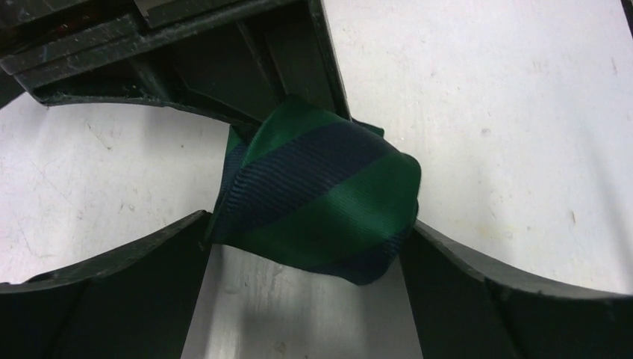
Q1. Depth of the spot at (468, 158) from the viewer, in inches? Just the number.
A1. 6.4

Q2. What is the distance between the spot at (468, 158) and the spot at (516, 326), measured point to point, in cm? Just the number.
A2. 11.7

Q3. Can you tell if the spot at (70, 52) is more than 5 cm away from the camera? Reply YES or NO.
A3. YES

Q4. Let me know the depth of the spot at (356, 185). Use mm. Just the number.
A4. 103

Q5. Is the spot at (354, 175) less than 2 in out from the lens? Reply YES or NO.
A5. NO

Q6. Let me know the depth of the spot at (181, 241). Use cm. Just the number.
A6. 11.6

